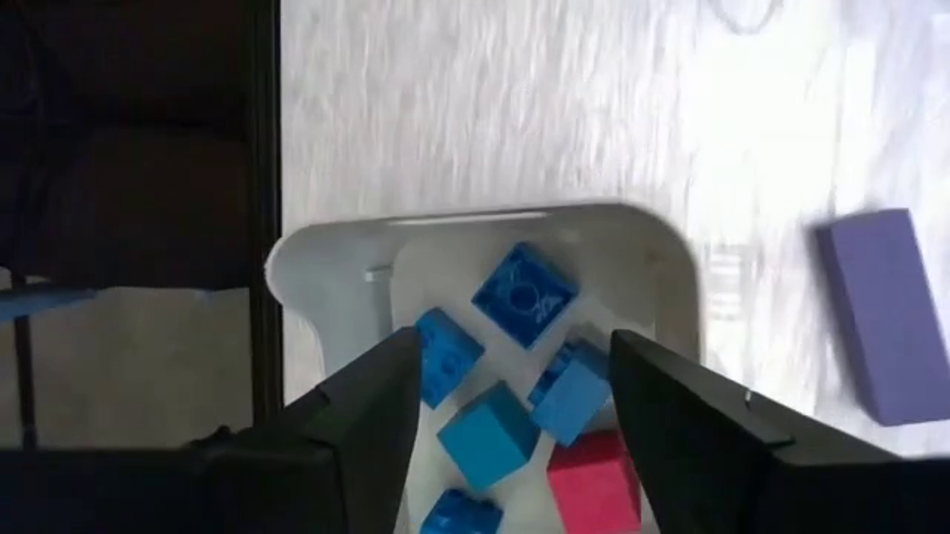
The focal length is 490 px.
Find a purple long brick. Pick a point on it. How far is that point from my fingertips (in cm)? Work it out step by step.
Where the fingertips would meet: at (521, 350), depth ≈ 10.9 cm
Purple long brick: at (891, 313), depth ≈ 16.9 cm
Ahead = object depth − fingertip depth = 16.9 − 10.9 = 6.0 cm
Right of the fingertips ≈ 13.7 cm
Down from the fingertips ≈ -0.2 cm
Total distance = √(ahead² + right² + down²) = √(6.0² + 13.7² + (-0.2)²) = 15.0 cm
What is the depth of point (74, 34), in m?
0.562
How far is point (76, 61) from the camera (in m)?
0.568
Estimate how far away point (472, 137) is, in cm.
22.2
